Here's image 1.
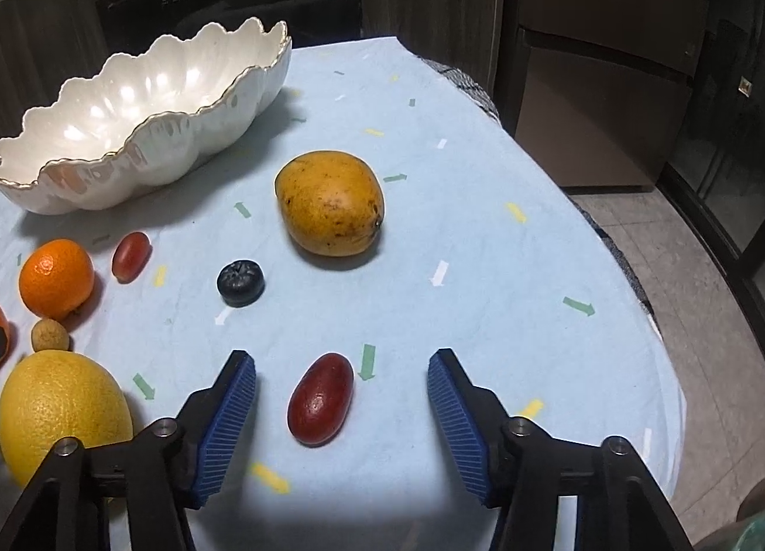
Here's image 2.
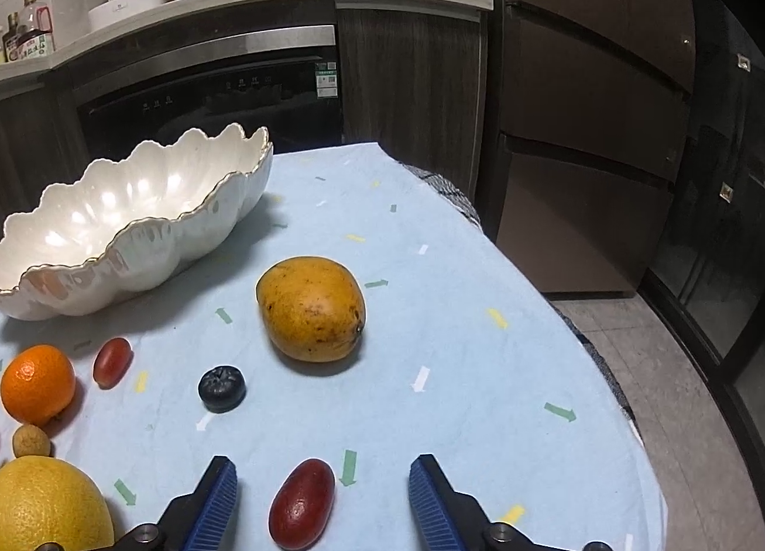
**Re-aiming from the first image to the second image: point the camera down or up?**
up

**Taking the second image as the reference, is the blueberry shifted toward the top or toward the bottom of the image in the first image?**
toward the top

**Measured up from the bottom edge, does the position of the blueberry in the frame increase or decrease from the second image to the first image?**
increase

